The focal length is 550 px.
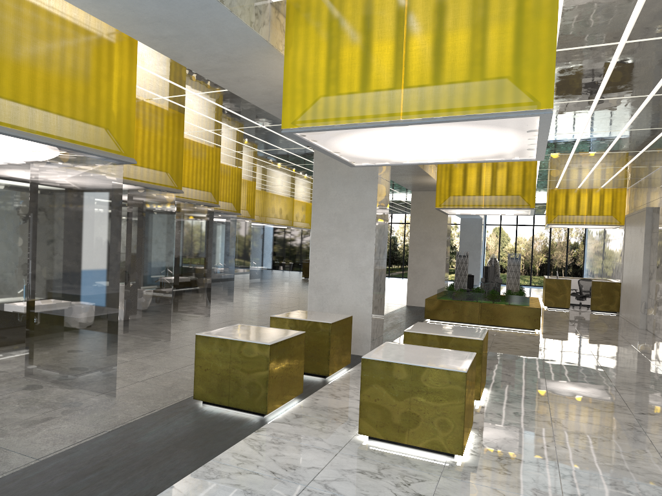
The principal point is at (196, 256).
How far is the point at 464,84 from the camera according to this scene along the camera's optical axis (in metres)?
6.25

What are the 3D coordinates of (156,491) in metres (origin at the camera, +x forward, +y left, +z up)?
(5.76, 0.43, -2.45)

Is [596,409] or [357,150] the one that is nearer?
[357,150]

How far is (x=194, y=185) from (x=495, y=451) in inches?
485

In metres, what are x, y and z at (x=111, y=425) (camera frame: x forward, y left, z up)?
(7.73, 1.21, -2.37)

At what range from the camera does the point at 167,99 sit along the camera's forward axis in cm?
1293

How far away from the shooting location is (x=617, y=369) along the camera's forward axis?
13028mm

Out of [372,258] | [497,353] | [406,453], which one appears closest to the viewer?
[406,453]

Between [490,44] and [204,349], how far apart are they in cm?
558

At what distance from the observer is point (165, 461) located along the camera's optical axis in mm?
6543

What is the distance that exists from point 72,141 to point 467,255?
61.7 feet

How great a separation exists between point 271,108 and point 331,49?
4080 mm

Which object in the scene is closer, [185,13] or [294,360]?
[185,13]

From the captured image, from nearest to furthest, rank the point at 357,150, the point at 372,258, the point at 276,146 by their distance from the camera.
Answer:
the point at 357,150 → the point at 372,258 → the point at 276,146

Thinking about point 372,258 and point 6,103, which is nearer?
point 6,103

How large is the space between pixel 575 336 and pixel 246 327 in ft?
46.7

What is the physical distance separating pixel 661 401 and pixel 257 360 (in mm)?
8031

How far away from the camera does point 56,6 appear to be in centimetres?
744

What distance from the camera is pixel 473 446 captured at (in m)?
7.45

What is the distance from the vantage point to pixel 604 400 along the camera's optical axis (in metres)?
10.1

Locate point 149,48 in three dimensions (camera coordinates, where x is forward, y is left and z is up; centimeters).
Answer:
(943, 81, 356)

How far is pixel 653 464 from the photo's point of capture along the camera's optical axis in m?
7.08

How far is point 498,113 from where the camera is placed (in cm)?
610
